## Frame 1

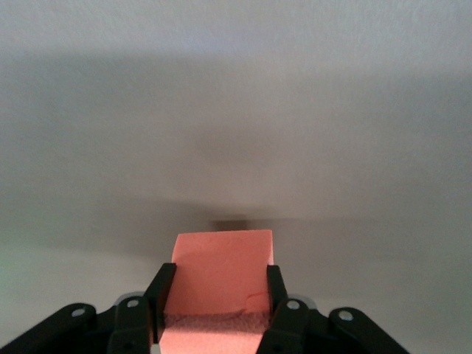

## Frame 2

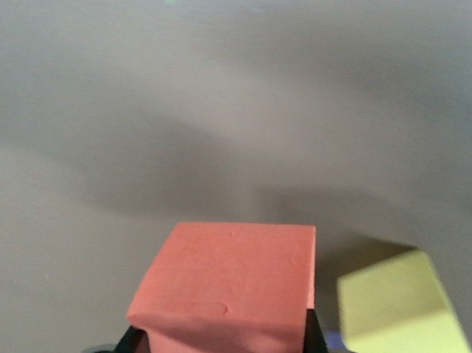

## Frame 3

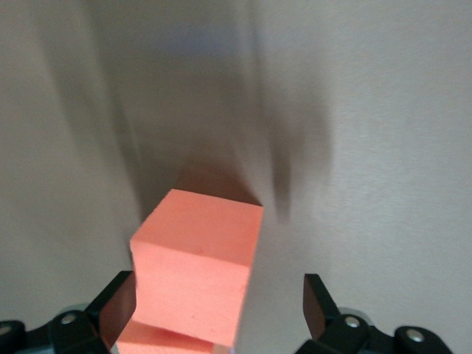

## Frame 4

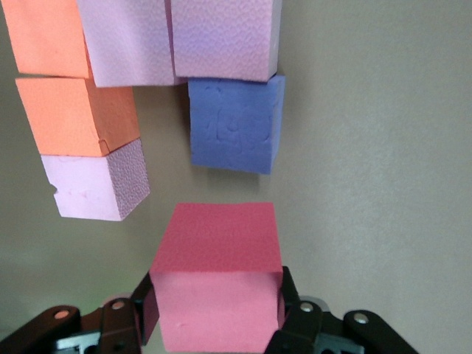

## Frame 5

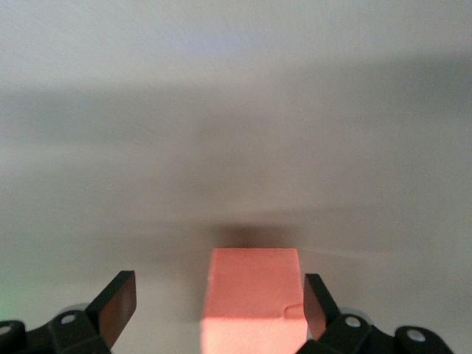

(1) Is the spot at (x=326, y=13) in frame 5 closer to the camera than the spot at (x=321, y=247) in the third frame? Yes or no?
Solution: Yes.
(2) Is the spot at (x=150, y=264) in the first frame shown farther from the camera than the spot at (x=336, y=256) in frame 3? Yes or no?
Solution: Yes.
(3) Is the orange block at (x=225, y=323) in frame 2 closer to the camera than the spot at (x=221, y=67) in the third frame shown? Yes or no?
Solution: Yes.
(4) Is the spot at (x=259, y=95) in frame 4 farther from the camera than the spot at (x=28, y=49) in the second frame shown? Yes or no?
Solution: No.
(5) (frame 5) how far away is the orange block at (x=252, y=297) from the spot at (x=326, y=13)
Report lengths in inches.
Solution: 6
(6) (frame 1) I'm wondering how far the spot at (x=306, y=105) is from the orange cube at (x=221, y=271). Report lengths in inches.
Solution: 4
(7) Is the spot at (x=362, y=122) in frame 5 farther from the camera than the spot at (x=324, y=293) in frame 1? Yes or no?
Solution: No.
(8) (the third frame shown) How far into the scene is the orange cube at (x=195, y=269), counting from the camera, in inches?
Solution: 5
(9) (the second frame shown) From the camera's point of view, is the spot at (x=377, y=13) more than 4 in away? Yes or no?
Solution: Yes.
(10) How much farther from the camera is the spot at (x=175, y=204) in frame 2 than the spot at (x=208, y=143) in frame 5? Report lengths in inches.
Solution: 4
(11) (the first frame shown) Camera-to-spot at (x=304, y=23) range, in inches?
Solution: 6
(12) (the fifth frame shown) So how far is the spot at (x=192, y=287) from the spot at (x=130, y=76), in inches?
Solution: 6
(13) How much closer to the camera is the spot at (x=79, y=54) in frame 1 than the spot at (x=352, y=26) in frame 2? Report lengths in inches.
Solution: 2
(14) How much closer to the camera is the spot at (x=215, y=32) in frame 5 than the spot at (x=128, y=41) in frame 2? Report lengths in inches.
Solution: 3
